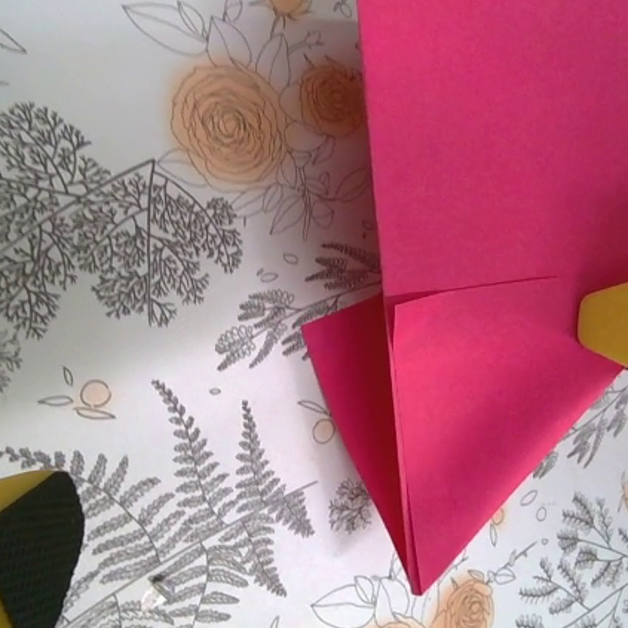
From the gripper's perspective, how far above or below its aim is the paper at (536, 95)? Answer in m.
The gripper's vertical error to the paper at (536, 95), expressed in its own frame, is 0.047 m up.
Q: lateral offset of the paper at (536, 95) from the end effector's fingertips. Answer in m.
The left/right displacement of the paper at (536, 95) relative to the tool tip is 0.052 m to the right.
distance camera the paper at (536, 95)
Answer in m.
The distance between the lens and the paper at (536, 95) is 0.166 m.
